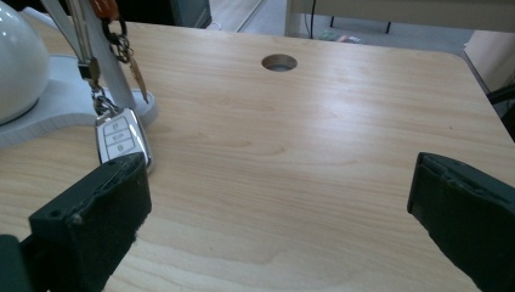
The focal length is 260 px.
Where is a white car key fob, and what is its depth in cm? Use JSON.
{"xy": [120, 133], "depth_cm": 22.5}
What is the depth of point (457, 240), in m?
0.07
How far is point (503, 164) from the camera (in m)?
0.23
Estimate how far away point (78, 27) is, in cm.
19.1
